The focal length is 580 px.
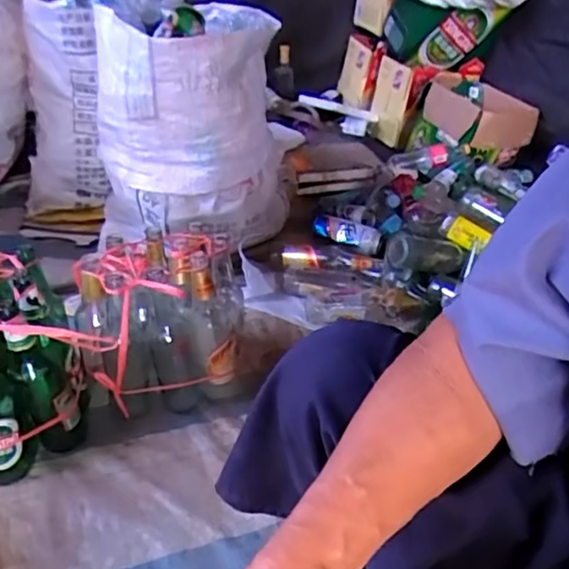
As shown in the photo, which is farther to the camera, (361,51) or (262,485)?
(361,51)

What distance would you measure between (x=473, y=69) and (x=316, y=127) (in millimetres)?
545

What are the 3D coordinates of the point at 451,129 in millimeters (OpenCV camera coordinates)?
(521, -483, 1809)

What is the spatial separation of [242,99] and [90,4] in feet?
1.089

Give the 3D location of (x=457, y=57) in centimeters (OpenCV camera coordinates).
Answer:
(55.1, -72.0, 184.4)

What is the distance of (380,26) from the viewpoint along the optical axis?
6.561 ft

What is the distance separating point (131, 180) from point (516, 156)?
1.163 m

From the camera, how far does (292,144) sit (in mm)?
1841

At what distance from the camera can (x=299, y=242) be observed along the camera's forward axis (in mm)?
1336

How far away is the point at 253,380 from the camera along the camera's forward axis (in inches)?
39.66

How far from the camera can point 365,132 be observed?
1979 mm

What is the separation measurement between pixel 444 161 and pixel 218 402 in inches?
39.68

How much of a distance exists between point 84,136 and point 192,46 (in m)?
0.448

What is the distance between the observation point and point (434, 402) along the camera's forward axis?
0.340 metres

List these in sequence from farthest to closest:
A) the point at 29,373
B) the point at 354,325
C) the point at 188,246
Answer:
1. the point at 188,246
2. the point at 29,373
3. the point at 354,325

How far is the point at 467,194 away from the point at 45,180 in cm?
94.8

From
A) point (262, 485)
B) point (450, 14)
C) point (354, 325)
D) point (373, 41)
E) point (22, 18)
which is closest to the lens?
point (354, 325)

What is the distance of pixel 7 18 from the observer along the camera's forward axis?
117.3 cm

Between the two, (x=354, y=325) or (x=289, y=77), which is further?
(x=289, y=77)

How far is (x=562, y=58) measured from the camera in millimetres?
1644

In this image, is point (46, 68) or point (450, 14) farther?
point (450, 14)

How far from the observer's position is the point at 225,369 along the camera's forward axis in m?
0.944

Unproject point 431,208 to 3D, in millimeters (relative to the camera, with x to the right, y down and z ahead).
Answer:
(351, -181, 1379)
